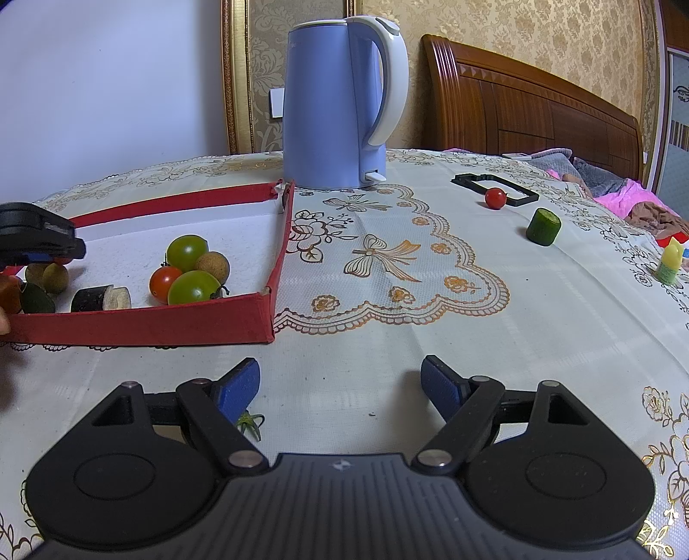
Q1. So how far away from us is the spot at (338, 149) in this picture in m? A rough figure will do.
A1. 0.38

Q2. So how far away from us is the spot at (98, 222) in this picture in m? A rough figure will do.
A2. 0.30

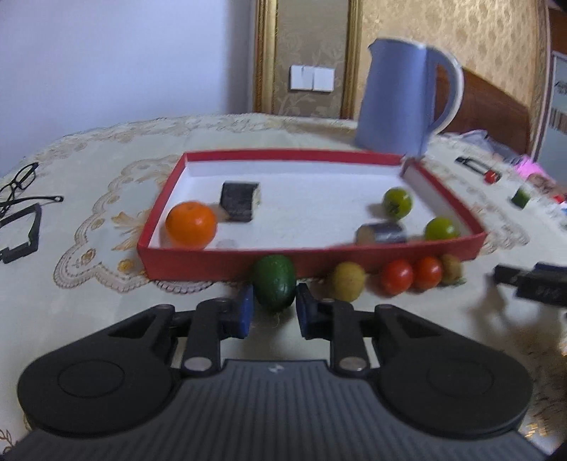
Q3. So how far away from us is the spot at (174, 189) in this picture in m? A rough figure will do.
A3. 0.26

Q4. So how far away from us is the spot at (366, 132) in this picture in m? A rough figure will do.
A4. 0.46

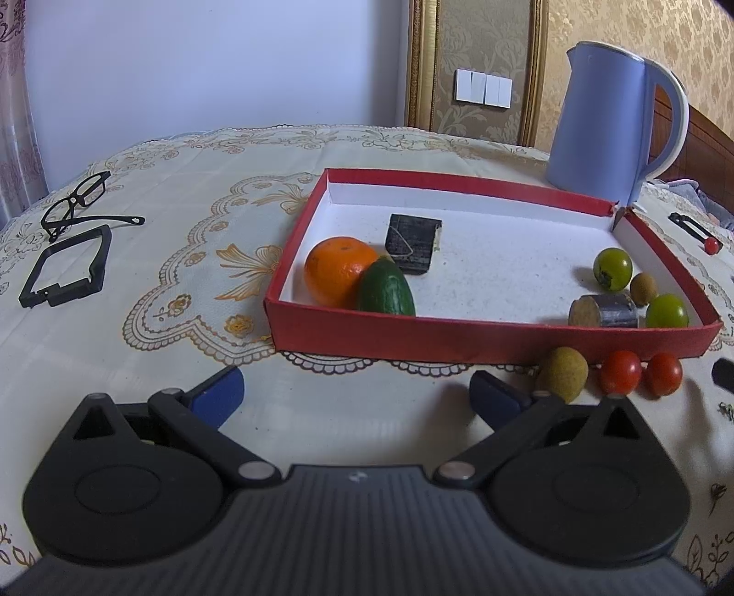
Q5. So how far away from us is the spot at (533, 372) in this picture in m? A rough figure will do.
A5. 0.16

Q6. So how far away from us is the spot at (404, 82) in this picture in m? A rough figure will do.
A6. 0.76

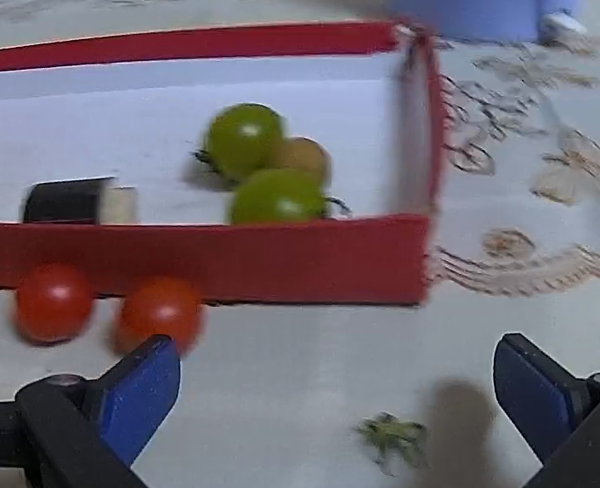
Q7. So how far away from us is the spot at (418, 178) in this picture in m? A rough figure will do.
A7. 0.25

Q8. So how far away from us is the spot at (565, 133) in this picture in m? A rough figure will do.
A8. 0.29

